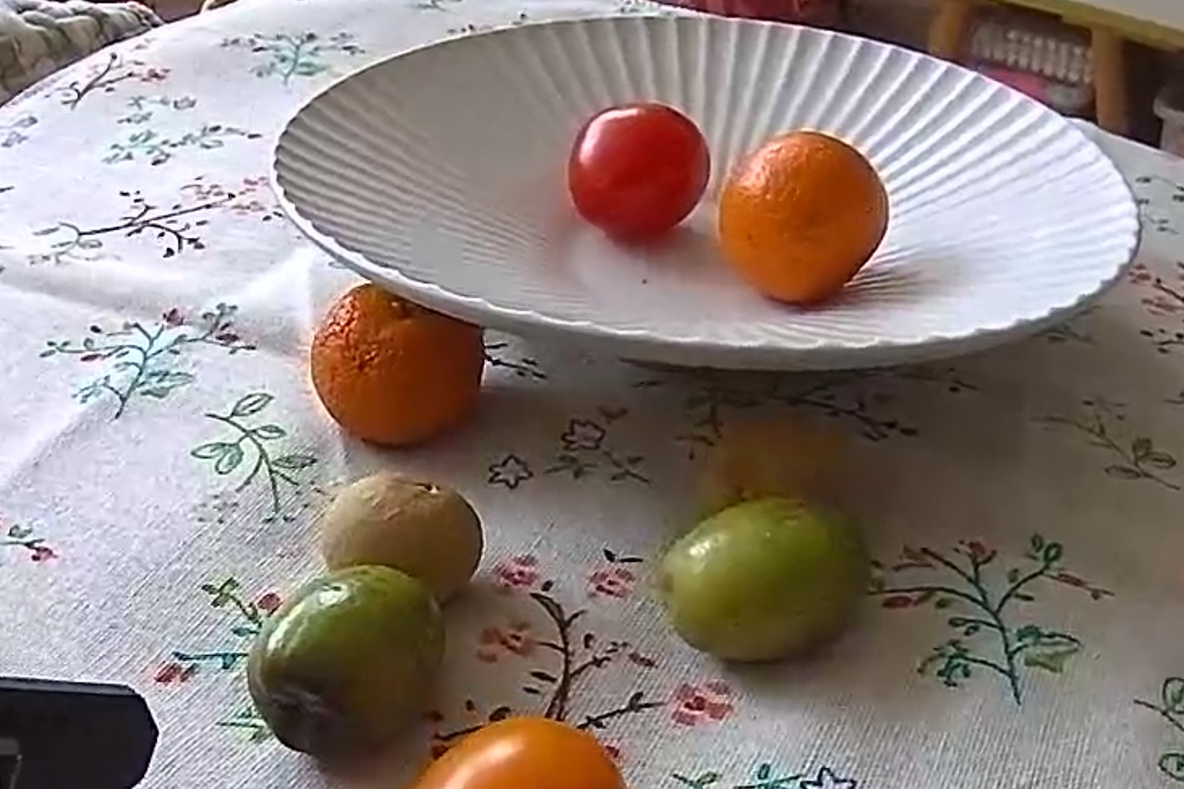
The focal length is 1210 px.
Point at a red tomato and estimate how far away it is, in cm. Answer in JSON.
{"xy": [637, 167], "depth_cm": 29.5}
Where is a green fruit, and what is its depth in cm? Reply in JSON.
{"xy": [762, 577], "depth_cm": 19.0}
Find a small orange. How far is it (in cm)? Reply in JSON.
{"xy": [807, 211], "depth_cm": 26.0}
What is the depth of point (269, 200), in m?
0.351
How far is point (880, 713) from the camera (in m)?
0.191
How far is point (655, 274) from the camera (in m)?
0.296
